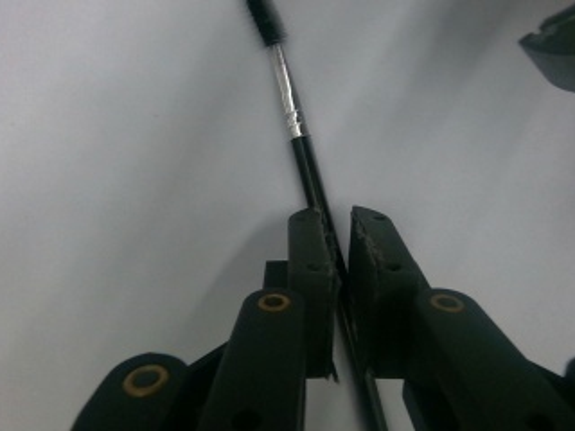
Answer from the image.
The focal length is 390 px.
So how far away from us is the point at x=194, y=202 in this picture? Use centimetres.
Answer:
About 11.6 cm.
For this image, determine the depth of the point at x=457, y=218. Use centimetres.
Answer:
About 11.5 cm.
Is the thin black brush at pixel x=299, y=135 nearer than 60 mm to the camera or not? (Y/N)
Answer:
N.
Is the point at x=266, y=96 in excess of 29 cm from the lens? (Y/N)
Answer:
N.
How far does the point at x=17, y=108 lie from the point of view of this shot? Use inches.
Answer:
About 4.7 in.
